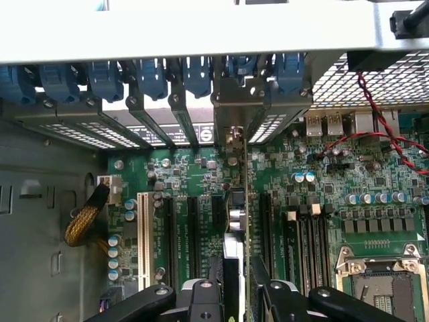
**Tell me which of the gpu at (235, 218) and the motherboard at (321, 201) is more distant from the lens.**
motherboard

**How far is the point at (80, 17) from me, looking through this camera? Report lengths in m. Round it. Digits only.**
0.08

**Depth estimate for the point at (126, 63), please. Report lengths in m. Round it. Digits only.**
0.12

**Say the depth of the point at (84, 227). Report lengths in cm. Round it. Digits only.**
16

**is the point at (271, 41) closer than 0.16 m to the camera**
yes

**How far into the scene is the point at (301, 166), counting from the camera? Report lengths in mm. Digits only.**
232

